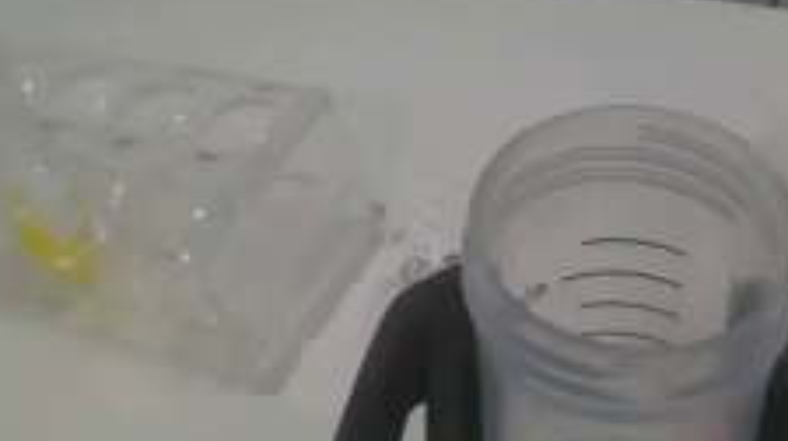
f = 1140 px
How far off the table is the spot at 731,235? 8.6 in
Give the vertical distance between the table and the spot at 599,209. 8.6 in
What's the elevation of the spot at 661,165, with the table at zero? 8.8 in
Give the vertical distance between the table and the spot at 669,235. 8.5 in
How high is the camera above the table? 12.1 in
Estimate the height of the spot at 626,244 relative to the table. 8.5 in
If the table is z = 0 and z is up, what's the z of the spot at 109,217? 1.7 in
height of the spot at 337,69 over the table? 0.0 in
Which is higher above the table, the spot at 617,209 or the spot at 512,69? The spot at 617,209
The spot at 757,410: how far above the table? 8.5 in
